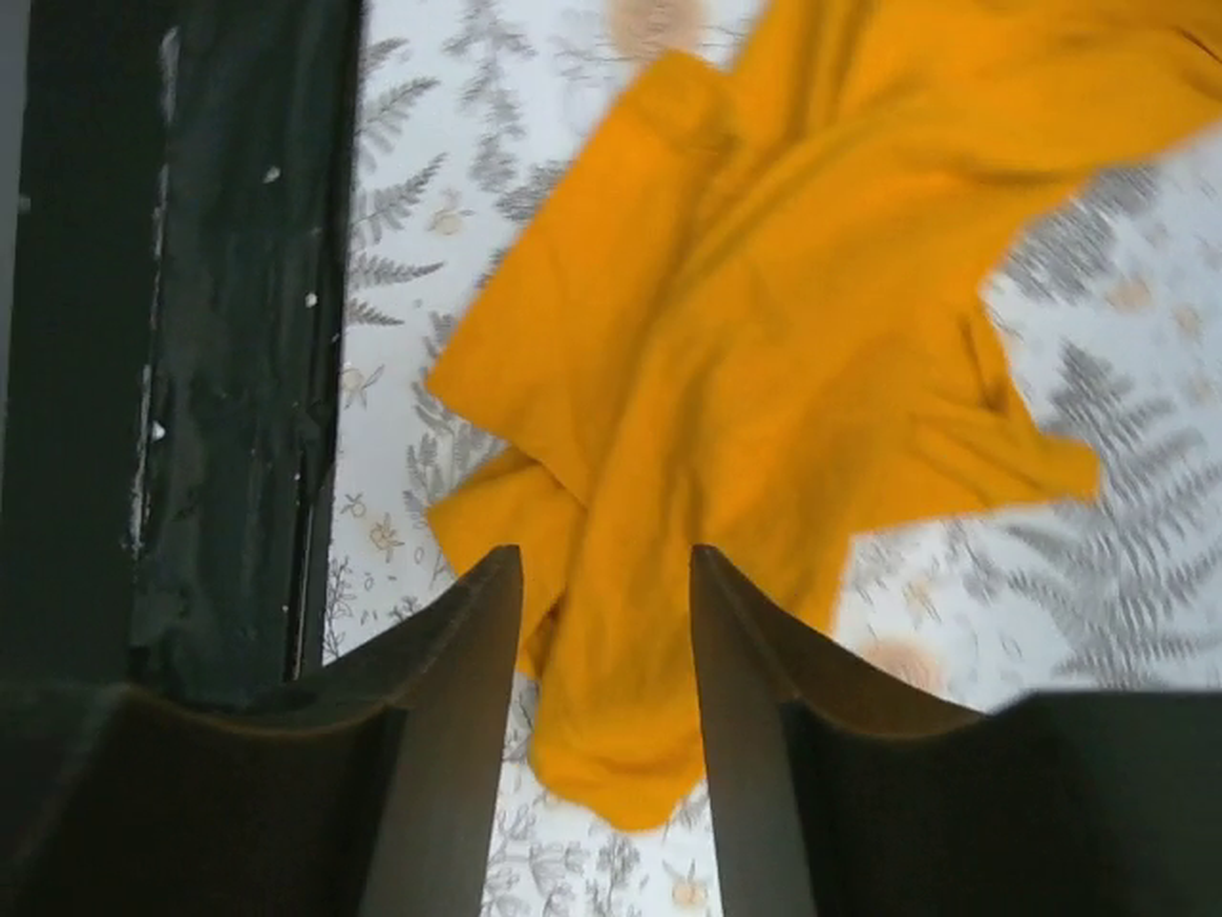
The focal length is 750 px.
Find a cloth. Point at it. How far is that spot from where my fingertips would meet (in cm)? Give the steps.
Where the fingertips would meet: pixel (604, 563), depth ≈ 14.9 cm
Cloth: pixel (770, 239), depth ≈ 28.9 cm
Forward = object depth - fingertip depth = 28.9 - 14.9 = 14.0 cm
Right of the fingertips ≈ 6.3 cm
Down from the fingertips ≈ -10.7 cm
Distance = √(forward² + right² + down²) = √(14.0² + 6.3² + (-10.7)²) = 18.7 cm
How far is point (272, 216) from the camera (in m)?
0.296
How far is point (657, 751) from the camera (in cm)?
29.8
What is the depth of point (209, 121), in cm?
29.3
